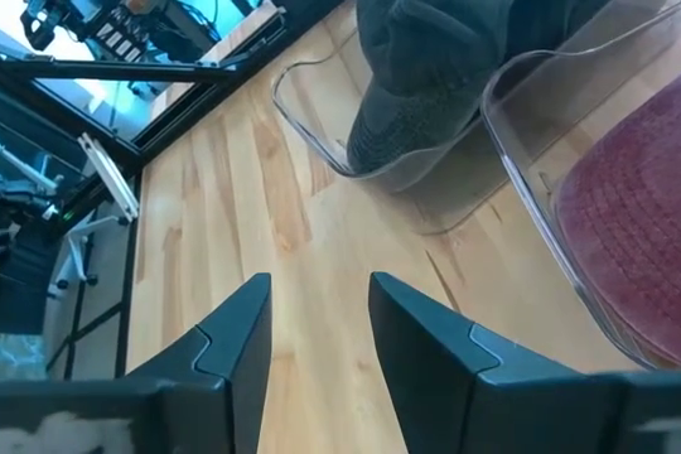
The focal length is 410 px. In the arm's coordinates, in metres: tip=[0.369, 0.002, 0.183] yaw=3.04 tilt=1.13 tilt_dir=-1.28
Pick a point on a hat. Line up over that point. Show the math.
Hat: at (626, 194)
Where the gripper would land: (526, 418)
Gap right in the image ≈ 0.086 m
Gap up in the image ≈ 0.077 m
Image right, in the arm's axes = (cos(yaw), sin(yaw)) = (cos(3.04), sin(3.04)) = (-0.995, 0.101)
Image up, in the arm's axes = (-sin(yaw), cos(yaw)) = (-0.101, -0.995)
Move = gap right × image right + gap up × image up = 0.086 × (-0.995, 0.101) + 0.077 × (-0.101, -0.995) = (-0.093, -0.068) m
New position = tip + move = (0.369, 0.002) + (-0.093, -0.068) = (0.276, -0.066) m
Distance to move = √((-0.093)² + (-0.068)²) = 0.115 m
Lined up before the move (within 0.02 m)? 0.115 ≥ 0.02, so no
